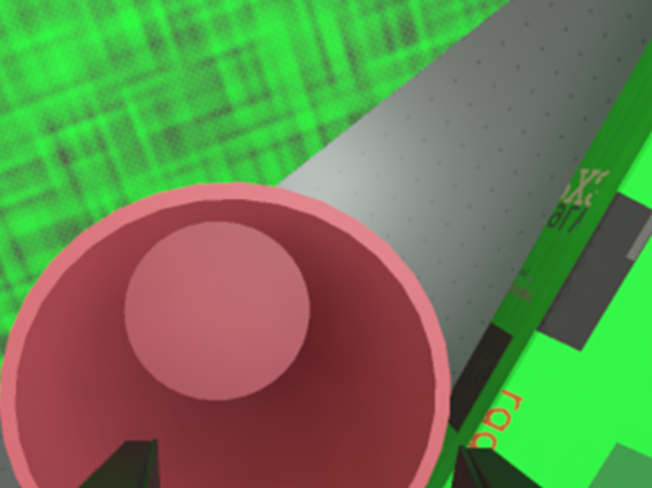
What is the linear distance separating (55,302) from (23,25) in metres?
0.097

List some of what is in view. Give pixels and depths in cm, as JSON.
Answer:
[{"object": "cup", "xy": [233, 383], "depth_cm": 20.7}]

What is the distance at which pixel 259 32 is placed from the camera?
0.197 meters

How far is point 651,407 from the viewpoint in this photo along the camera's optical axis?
21.0 cm

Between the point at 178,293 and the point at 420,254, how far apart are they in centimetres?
7.7

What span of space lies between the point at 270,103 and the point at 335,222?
84mm

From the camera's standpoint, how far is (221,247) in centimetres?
20.0

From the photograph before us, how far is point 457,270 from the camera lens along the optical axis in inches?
8.65

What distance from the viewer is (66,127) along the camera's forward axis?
0.624 ft

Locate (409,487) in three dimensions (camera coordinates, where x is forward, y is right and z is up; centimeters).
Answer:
(14.0, 1.8, -5.2)

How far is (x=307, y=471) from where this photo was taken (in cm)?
16.7

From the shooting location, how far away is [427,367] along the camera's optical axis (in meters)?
0.139

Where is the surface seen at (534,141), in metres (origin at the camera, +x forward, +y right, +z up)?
(0.218, 0.063, 0.031)

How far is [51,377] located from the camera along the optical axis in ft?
0.459
